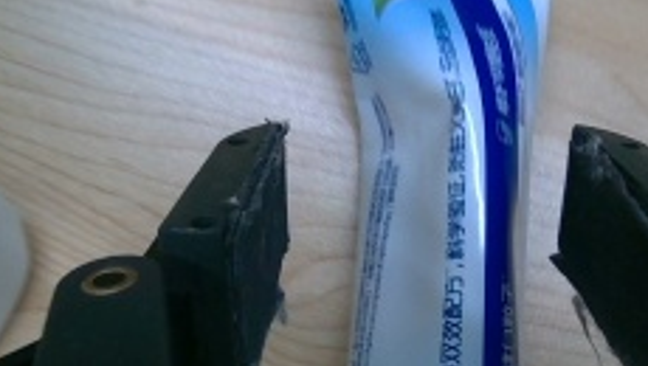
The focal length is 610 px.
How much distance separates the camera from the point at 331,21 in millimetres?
158

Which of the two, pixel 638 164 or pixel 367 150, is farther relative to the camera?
pixel 367 150

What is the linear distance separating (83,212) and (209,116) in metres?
0.04

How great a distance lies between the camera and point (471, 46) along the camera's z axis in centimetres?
12.2

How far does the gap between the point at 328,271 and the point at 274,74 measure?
51 millimetres

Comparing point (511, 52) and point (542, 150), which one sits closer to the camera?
point (511, 52)

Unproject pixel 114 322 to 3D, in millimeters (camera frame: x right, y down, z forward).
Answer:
(-21, 14, 65)

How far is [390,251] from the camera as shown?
118mm

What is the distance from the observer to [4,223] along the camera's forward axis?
0.441 ft

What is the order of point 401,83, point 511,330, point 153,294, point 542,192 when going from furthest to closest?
point 542,192 > point 401,83 > point 511,330 > point 153,294

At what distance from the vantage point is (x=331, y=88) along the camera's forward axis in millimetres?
153

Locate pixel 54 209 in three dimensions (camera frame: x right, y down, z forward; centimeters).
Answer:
(-6.1, 0.6, 14.5)

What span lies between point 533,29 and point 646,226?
0.07 metres

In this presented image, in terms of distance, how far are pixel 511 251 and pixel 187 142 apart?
0.265ft

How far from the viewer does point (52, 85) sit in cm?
15.3

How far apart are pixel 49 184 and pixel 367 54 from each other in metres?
0.08

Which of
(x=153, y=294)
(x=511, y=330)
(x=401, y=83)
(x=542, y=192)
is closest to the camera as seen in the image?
(x=153, y=294)

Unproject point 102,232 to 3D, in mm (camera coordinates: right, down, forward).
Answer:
(-50, 11, 144)

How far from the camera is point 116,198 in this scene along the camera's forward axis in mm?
146

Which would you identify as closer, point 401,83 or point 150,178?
point 401,83

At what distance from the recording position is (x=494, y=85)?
11.8cm

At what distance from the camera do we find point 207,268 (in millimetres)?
75
